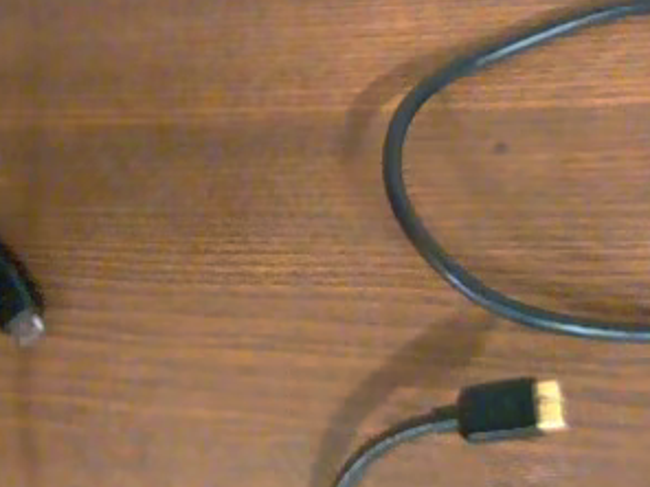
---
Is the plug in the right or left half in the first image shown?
Right.
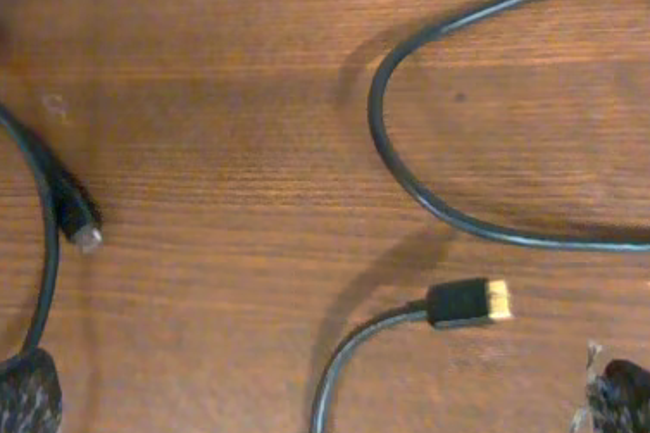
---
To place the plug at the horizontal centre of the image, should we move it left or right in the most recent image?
Left.
